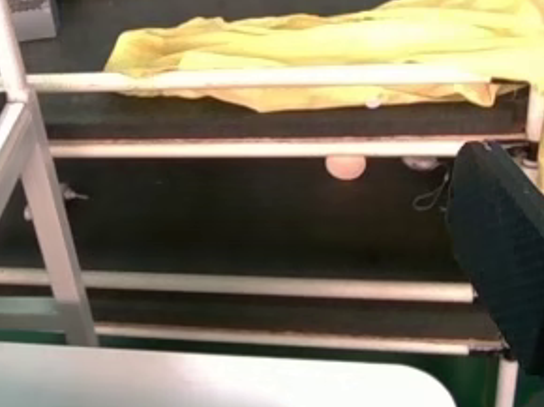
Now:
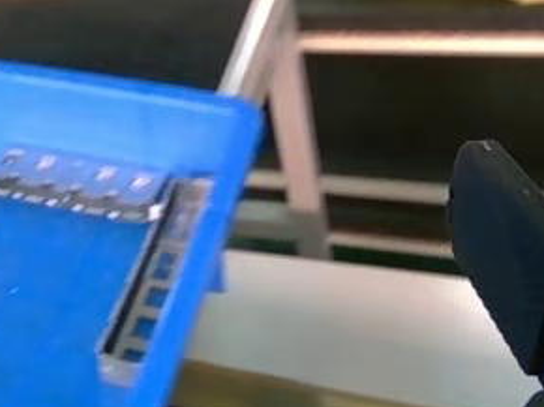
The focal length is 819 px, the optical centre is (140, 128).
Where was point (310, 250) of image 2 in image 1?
[77, 339]
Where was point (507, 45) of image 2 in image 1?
[247, 149]
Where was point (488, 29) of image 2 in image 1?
[230, 135]
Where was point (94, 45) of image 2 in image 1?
out of view
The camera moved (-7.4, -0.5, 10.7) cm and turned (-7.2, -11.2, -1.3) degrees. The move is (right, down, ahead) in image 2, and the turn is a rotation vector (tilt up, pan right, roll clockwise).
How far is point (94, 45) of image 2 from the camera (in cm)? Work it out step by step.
In image 1: out of view, so can't triangulate
Depth ~ 68.1 cm
